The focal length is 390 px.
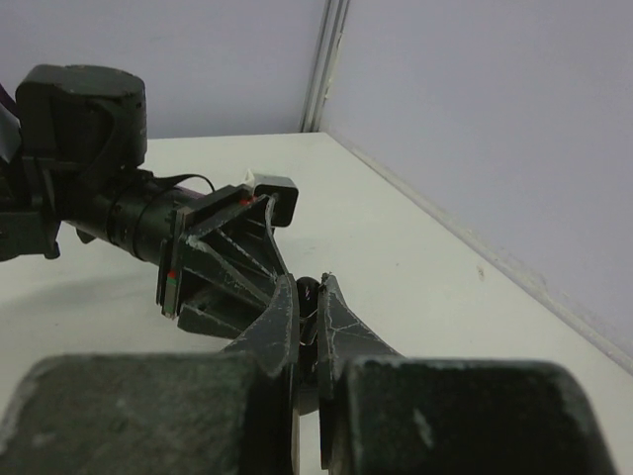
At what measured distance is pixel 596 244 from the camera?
0.442 metres

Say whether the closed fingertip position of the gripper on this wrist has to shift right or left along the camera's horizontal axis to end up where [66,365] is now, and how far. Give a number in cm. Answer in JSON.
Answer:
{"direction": "left", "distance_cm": 2.1}

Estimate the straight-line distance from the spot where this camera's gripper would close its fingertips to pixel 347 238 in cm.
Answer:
37.7

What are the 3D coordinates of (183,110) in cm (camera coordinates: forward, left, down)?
(68.3, 23.6, -22.8)

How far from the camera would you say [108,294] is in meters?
0.364

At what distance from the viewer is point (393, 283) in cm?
47.0

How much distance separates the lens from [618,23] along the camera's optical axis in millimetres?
389

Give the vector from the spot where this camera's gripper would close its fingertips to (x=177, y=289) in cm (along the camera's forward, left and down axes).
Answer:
(8.0, 8.1, 1.3)

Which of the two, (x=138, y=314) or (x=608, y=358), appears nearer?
(x=138, y=314)

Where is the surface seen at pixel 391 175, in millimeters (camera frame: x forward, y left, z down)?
(683, -132, -112)

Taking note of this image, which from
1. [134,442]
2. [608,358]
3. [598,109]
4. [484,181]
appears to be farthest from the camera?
[484,181]

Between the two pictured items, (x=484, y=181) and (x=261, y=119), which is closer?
(x=484, y=181)

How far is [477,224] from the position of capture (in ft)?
1.856

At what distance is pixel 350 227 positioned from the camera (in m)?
0.549

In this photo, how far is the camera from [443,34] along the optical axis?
0.550 meters

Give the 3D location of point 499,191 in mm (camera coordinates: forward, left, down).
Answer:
(528, -252, -65)

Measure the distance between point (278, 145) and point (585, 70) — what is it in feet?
1.535

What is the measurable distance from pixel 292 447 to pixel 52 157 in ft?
0.830

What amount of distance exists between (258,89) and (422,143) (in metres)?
0.333

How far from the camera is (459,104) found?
0.551 metres

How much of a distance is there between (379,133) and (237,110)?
274mm

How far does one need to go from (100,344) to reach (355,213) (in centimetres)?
37.6

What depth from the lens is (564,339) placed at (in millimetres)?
455

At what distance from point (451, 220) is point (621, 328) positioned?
25.1 centimetres

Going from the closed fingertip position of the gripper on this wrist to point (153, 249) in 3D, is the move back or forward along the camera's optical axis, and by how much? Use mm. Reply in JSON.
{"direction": "forward", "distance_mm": 105}

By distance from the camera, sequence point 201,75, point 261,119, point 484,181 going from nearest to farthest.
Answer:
1. point 484,181
2. point 201,75
3. point 261,119

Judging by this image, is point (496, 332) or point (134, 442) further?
point (496, 332)
